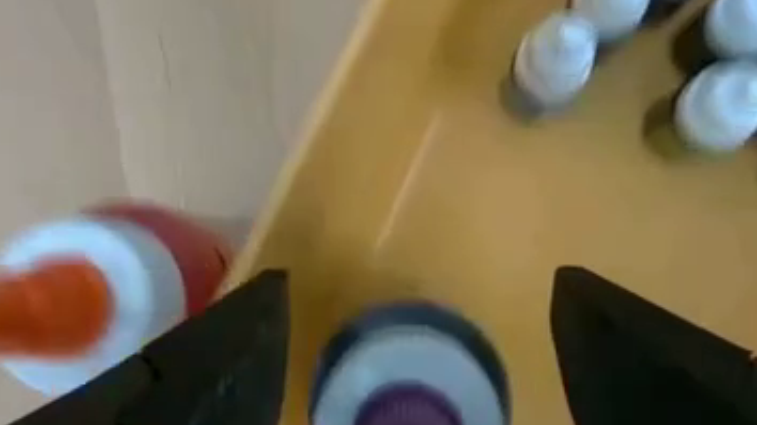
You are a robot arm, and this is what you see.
You point straight at the purple-topped bottle near (405, 417) after moving 0.5 centimeters left and 0.8 centimeters down.
The Euclidean distance from the gripper fingertips to the orange-topped bottle near (60, 300) is 5.5 centimeters.
Looking through the camera, the purple-topped bottle near (405, 417) is about 9.5 centimeters away.
